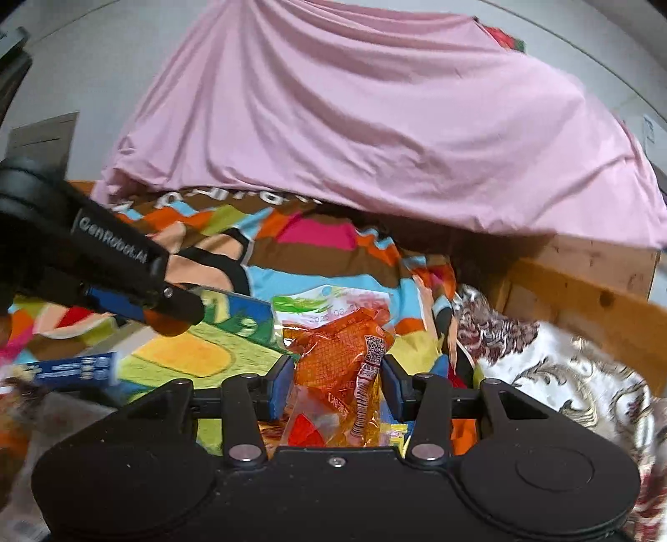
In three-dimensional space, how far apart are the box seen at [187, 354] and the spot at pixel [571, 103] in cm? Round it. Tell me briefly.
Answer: It comes to 86 centimetres.
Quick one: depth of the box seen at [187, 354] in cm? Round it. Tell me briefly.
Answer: I'd say 33 centimetres.
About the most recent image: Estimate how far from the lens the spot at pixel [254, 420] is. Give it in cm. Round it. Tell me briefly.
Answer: Depth: 7 centimetres.
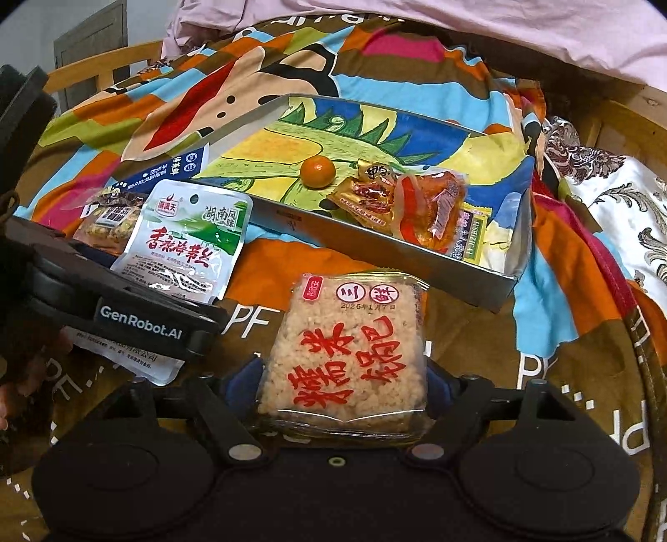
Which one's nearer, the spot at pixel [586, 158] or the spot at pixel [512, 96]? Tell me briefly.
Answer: The spot at pixel [586, 158], it seems.
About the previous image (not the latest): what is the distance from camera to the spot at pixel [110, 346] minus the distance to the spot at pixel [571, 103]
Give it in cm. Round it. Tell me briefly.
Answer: Estimated -18 centimetres.
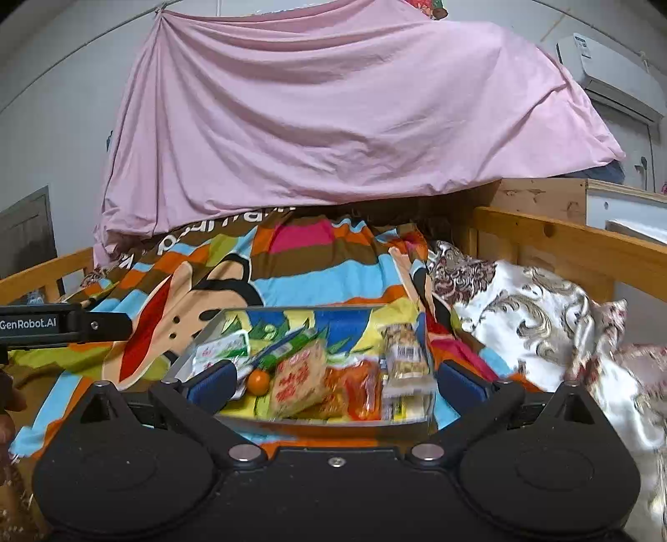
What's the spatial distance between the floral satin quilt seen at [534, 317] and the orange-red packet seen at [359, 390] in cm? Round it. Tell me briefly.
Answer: About 23 centimetres.
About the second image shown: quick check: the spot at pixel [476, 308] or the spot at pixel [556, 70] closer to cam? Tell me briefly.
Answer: The spot at pixel [476, 308] is the nearer one.
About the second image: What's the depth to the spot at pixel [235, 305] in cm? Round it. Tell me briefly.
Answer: Maybe 19 centimetres.
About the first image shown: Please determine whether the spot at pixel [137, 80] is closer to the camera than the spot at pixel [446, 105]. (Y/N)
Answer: N.
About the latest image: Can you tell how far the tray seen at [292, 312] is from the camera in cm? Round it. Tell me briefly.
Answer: 53 centimetres from the camera.
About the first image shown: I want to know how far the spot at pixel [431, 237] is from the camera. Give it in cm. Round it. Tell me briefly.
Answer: Estimated at 70 centimetres.
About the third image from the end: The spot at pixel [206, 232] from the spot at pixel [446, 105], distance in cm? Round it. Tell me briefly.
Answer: ~55 centimetres
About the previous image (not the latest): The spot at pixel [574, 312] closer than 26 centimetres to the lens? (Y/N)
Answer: Y.
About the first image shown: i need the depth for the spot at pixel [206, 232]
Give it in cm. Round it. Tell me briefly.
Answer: The camera is 51 centimetres from the spot at pixel [206, 232].
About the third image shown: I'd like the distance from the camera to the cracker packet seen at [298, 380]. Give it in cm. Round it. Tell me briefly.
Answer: 35 centimetres, roughly.
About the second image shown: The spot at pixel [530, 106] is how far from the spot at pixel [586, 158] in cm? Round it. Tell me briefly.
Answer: That's roughly 16 centimetres.
